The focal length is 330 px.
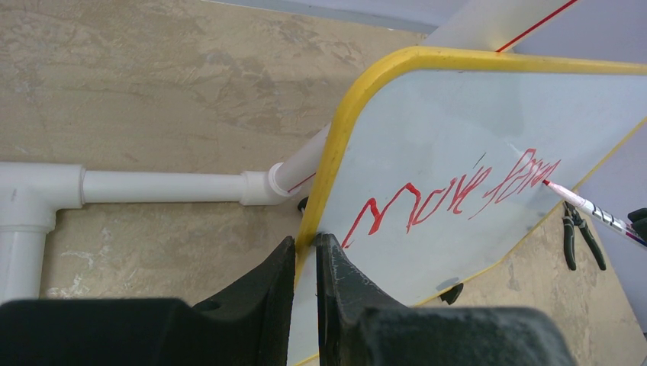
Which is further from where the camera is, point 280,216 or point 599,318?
point 599,318

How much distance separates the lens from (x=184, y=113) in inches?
12.75

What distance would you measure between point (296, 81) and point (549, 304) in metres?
0.530

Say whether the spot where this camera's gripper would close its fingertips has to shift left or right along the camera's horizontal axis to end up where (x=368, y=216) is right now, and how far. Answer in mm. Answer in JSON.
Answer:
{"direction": "right", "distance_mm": 27}

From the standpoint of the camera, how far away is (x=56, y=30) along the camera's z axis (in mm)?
291

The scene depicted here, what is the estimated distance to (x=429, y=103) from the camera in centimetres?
12.1

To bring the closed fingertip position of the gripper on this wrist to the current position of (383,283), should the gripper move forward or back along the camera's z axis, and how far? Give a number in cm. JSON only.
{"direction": "forward", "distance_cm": 9.6}

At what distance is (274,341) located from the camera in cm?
7.6

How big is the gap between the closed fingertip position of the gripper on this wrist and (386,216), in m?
0.044

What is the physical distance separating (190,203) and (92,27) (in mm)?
193

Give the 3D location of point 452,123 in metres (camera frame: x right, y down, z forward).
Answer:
(0.053, -0.027, 0.139)

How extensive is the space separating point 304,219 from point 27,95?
0.282 metres

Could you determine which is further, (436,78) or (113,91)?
(113,91)

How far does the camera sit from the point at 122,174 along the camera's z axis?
26.1cm

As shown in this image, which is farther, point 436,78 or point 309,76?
point 309,76

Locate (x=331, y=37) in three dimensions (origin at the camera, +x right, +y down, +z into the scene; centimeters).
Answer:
(0.4, -21.2, 46.7)

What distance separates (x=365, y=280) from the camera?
0.096 m

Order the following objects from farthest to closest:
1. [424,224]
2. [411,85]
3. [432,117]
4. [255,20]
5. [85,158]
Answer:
[255,20] → [85,158] → [424,224] → [432,117] → [411,85]

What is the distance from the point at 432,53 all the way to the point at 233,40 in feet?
1.111

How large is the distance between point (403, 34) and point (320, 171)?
52.4 centimetres

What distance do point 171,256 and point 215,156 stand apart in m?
0.104

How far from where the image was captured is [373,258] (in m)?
0.199

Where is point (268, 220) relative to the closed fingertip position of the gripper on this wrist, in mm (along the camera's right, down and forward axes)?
(-53, 11, 185)

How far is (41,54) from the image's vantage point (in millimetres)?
279

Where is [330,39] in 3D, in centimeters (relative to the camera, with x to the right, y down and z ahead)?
(0.3, -20.9, 46.5)

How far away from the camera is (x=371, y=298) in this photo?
81 mm

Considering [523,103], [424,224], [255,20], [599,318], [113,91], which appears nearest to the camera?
[523,103]
